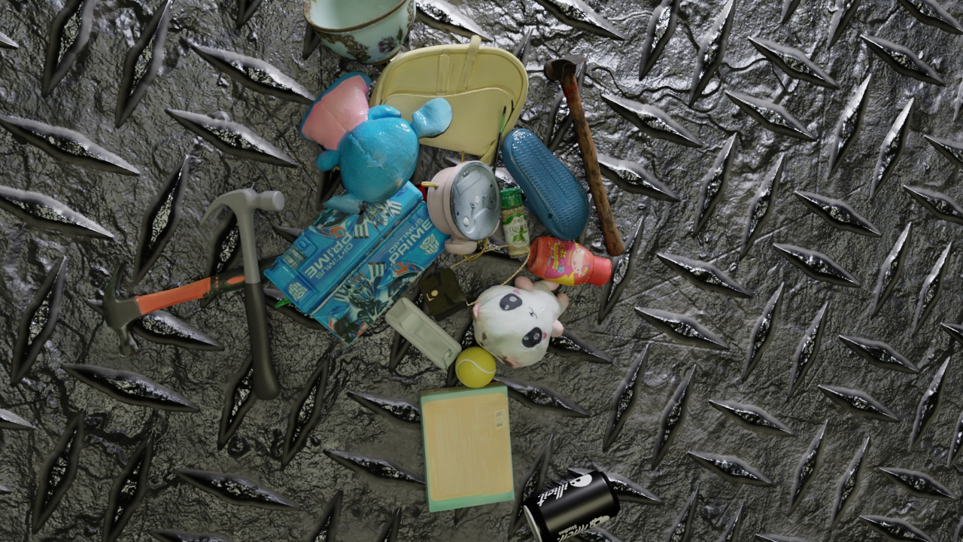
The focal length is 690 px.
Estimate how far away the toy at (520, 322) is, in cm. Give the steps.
Endpoints: (472, 307), (567, 307)
Actual size ≈ 15.1 cm
Size in pixels = 567 − 472 = 95 px
Distance = focal length × actual size / size in pixels = 690 × 15.1 / 95 = 109.7 cm
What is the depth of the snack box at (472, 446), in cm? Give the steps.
Endpoints: (462, 387), (471, 506)
Actual size ≈ 19.4 cm
Size in pixels = √((471 − 462)² + (506 − 387)²) = 119 px
Distance = focal length × actual size / size in pixels = 690 × 19.4 / 119 = 112.5 cm
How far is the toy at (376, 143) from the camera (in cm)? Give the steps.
Endpoints: (437, 98), (349, 213)
Actual size ≈ 20.2 cm
Size in pixels = √((437 − 349)² + (213 − 98)²) = 145 px
Distance = focal length × actual size / size in pixels = 690 × 20.2 / 145 = 96.1 cm
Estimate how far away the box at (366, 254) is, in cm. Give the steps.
Endpoints: (301, 311), (421, 192)
Actual size ≈ 24.8 cm
Size in pixels = √((421 − 301)² + (311 − 192)²) = 169 px
Distance = focal length × actual size / size in pixels = 690 × 24.8 / 169 = 101.3 cm
